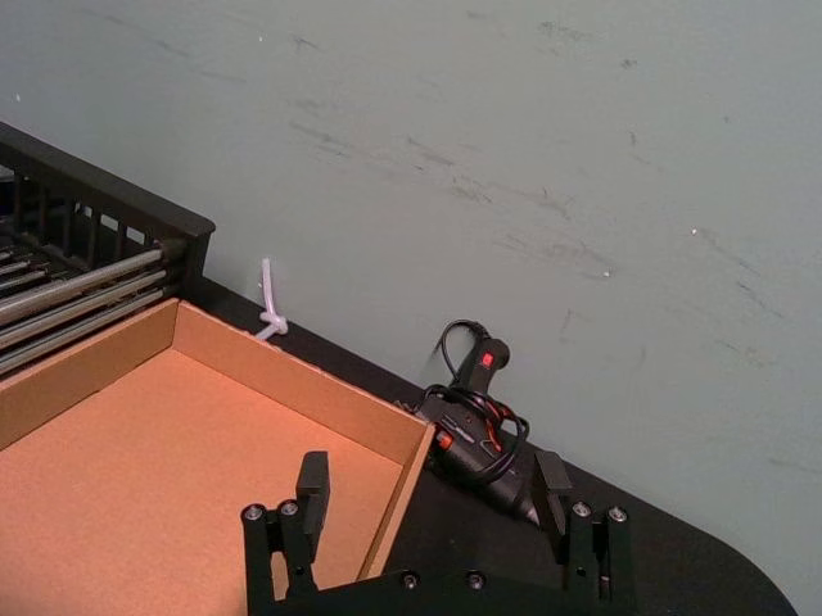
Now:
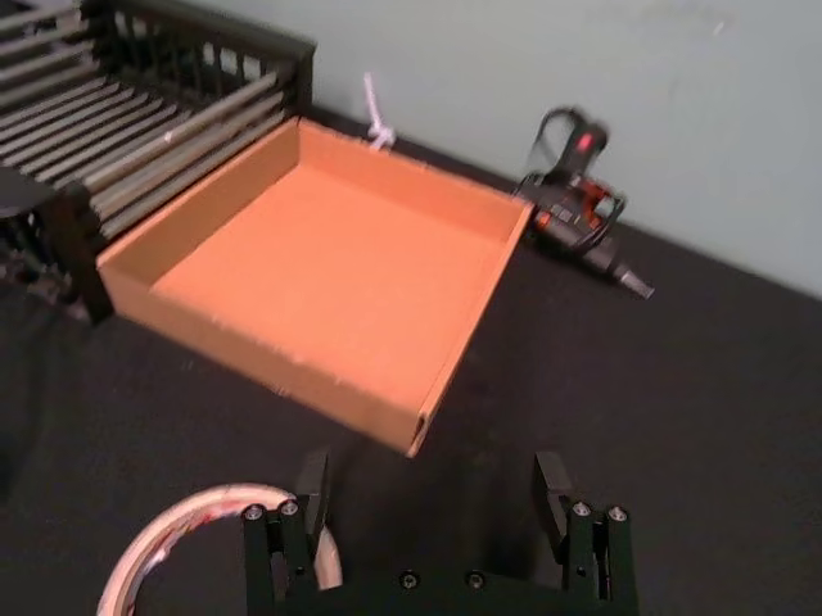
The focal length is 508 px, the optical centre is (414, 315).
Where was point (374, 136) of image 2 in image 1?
[266, 322]
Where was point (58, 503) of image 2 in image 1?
out of view
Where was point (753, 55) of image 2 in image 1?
[638, 302]
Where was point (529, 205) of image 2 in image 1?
[433, 425]
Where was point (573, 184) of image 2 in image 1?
[475, 405]
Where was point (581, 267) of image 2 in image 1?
[485, 499]
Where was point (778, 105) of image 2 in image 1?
[662, 348]
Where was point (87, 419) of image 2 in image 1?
out of view
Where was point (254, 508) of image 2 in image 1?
on the gripper
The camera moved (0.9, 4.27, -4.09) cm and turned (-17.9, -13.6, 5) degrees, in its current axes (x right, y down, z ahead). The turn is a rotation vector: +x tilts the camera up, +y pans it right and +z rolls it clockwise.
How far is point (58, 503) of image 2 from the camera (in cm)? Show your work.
Match in image 1: out of view, so can't triangulate
Depth: about 22.3 cm
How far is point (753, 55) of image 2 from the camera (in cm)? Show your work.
Match in image 1: (638, 302)
Lens distortion: small
With the camera's turn undone = (638, 302) rotated by (17.9, 13.6, -5) degrees = (817, 89)
Parallax in x = 817 - 753 = 64 px
Pixels from centre = 817 - 414 = 403 px
Depth = (focal length * move right - pixels from centre * move ahead) / parallax = (508 * 0.9 - 403 * (-4.09)) / 64 = (457.2 - (-1648.27)) / 64 = 2105.47 / 64 = 32.9 cm
